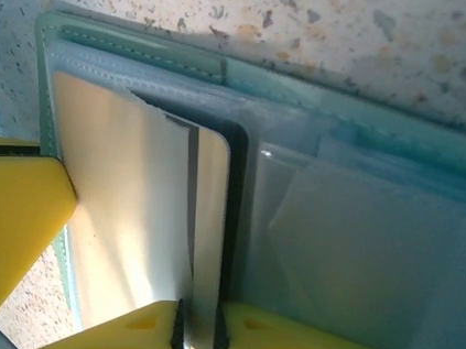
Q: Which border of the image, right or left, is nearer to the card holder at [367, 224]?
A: right
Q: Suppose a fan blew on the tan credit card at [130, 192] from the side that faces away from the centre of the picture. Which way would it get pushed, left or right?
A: right
